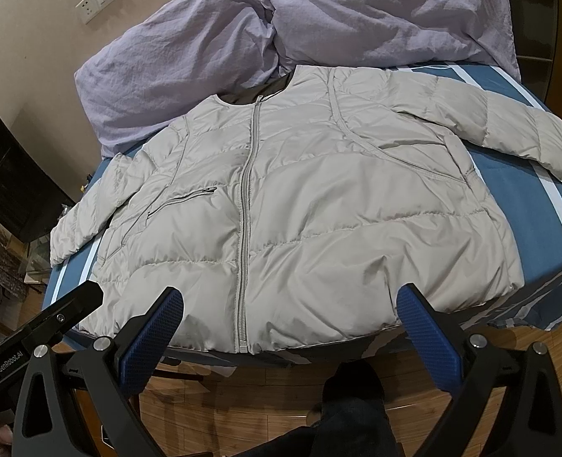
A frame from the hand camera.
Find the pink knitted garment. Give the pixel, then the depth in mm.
I'd need a view that shows the pink knitted garment, and this one doesn't.
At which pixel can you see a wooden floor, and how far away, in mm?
(x=249, y=393), 917 millimeters
